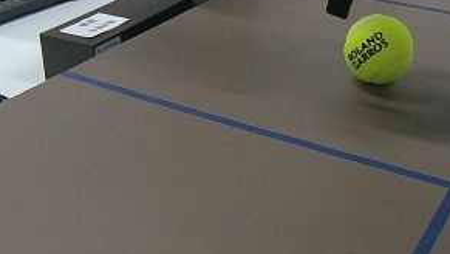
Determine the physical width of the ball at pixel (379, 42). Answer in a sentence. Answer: The ball at pixel (379, 42) is roughly 66mm across.
